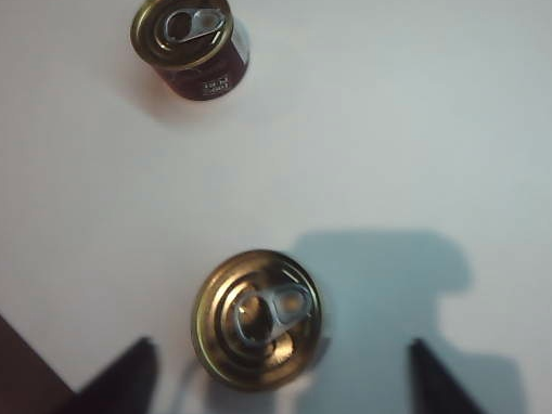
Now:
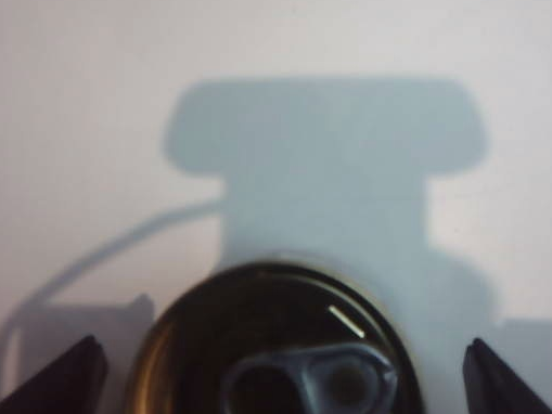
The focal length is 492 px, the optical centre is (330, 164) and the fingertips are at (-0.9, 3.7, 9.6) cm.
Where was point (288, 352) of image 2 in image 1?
[265, 290]
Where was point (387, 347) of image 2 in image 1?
[308, 286]
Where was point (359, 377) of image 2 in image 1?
[296, 298]
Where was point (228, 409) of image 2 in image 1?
[238, 319]
